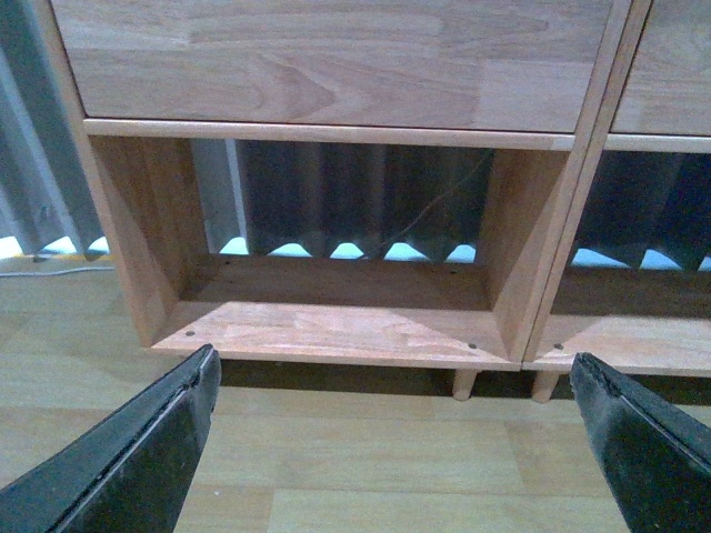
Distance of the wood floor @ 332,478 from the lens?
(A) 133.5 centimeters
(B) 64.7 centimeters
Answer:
(B) 64.7 centimeters
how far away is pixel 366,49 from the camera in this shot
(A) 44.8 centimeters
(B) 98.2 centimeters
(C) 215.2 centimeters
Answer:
(A) 44.8 centimeters
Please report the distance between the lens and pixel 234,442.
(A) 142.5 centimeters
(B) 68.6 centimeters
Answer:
(B) 68.6 centimeters
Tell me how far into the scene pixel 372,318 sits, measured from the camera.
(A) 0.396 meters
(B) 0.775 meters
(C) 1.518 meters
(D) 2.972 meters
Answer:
(B) 0.775 meters
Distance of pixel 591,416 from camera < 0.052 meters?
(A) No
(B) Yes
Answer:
(A) No
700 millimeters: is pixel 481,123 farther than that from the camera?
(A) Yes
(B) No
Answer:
(B) No
